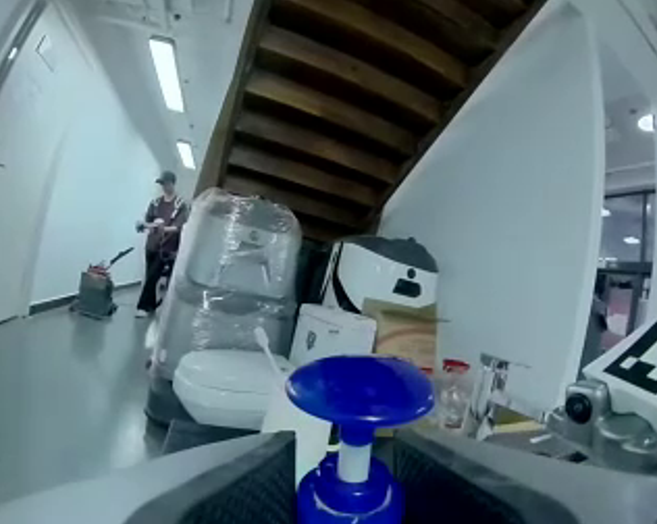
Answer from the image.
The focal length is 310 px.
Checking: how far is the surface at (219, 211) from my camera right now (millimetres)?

1347 mm

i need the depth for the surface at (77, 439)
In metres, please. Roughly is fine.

0.94 m

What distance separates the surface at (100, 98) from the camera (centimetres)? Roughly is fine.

241 cm

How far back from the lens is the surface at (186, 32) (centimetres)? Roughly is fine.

223 cm

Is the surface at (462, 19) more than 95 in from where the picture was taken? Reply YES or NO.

NO

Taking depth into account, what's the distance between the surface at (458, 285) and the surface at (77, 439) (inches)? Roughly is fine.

75 in

